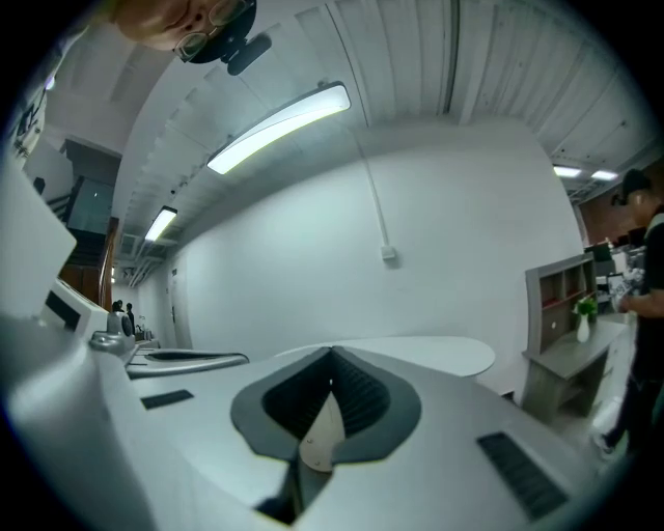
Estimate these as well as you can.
What distance separates the spot at pixel (427, 292) from the camera? (in m) Answer in a sentence.
It's 0.91 m away.

What's the z-distance of the spot at pixel (192, 228) from the camera? (in m) Tell me briefly.
About 2.00 m.

Depth to the spot at pixel (356, 158), please. (in m) Tell me briefly.
About 1.15 m.

